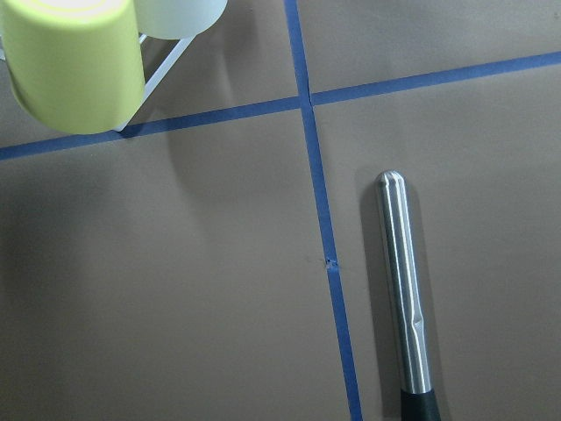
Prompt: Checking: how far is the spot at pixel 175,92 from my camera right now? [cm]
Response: 33.3

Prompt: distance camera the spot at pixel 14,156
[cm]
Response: 33.9

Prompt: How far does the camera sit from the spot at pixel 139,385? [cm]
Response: 34.4

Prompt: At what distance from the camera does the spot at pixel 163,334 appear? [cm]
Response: 34.2

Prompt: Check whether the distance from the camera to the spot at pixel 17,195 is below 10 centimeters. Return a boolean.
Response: False

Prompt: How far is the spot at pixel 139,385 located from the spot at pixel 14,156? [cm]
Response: 21.9

